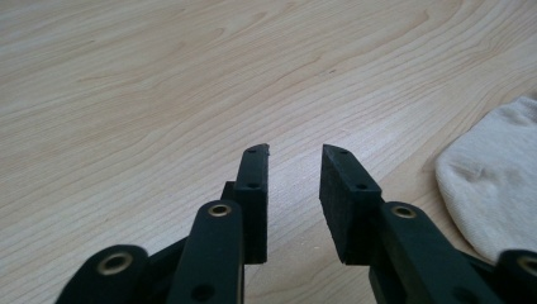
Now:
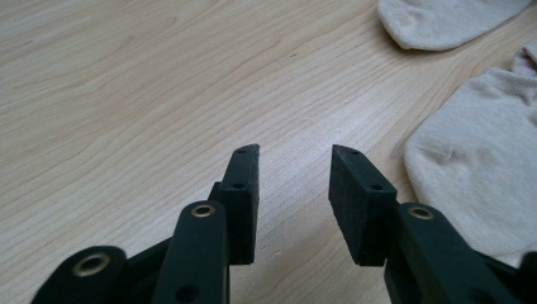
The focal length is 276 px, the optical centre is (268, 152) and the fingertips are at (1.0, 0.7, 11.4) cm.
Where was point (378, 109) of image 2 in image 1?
[410, 126]
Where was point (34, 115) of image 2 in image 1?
[96, 107]
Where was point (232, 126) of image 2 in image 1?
[275, 130]
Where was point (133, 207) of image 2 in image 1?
[184, 195]
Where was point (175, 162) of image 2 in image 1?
[222, 159]
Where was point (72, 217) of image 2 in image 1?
[129, 199]
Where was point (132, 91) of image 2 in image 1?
[183, 92]
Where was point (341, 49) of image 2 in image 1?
[377, 69]
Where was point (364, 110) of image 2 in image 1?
[397, 126]
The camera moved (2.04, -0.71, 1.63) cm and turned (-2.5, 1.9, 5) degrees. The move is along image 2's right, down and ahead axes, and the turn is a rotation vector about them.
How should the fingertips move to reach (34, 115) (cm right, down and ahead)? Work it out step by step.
Match in image 1: (96, 107)
Lens distortion: small
Without the rotation = (96, 107) rotated by (2.5, -1.9, -5) degrees = (78, 109)
Disparity in x = 78 - 34 = 44 px
Pixels from centre = 78 - 268 = -190 px
Depth = (focal length * move right - pixels from centre * move ahead) / disparity = (276 * 2.04 - (-190) * 1.63) / 44 = (563.04 - (-309.7)) / 44 = 872.74 / 44 = 19.8 cm
Right of the camera ≈ -17.0 cm
Down from the camera ≈ -2.6 cm
Offset = (right, down, depth) - fingertips = (-17.0, -2.6, 19.8) - (1.0, 0.7, 11.4) = (-18.0, -3.3, 8.4) cm
Between the fingers? no
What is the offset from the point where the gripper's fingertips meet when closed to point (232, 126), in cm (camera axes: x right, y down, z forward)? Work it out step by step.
Match in image 1: (275, 130)
Lens distortion: small
Without the rotation = (275, 130) rotated by (2.5, -1.9, -5) degrees = (263, 118)
Disparity in x = 263 - 232 = 31 px
Pixels from centre = 263 - 268 = -5 px
Depth = (focal length * move right - pixels from centre * move ahead) / disparity = (276 * 2.04 - (-5) * 1.63) / 31 = (563.04 - (-8.15)) / 31 = 571.19 / 31 = 18.4 cm
Right of the camera = (x - centre x) * depth / focal length = (232 - 268) * 18.4 / 276 = -2.4 cm
Down from the camera = (y - centre y) * depth / focal length = (126 - 152) * 18.4 / 276 = -1.7 cm
Offset = (right, down, depth) - fingertips = (-2.4, -1.7, 18.4) - (1.0, 0.7, 11.4) = (-3.4, -2.4, 7.0) cm
Between the fingers? no
